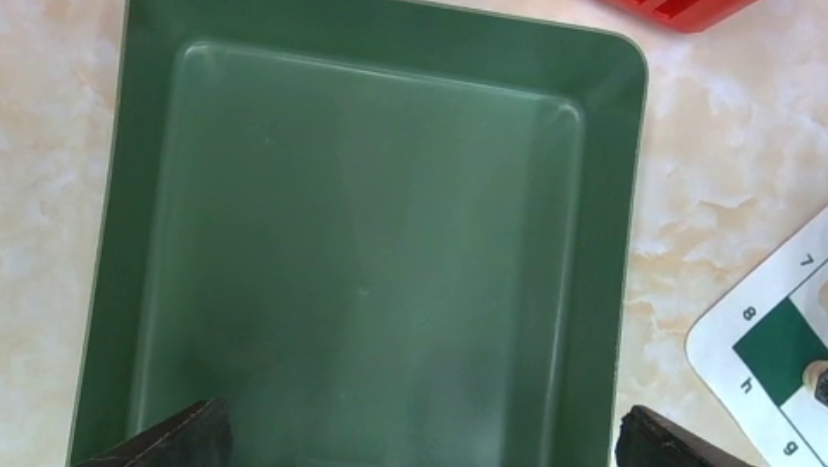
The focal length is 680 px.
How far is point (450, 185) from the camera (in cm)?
29.2
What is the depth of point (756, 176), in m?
0.309
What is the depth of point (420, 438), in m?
0.289
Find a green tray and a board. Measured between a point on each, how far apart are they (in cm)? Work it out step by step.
Green tray: at (365, 236), depth ≈ 28.8 cm
Board: at (753, 345), depth ≈ 30.7 cm
Difference in the image plane ≈ 18.2 cm
Depth difference = 30.7 − 28.8 = 1.9 cm
Straight-line distance = √(difference in the image plane² + depth difference²) = √(18.2² + 1.9²) = 18.3 cm
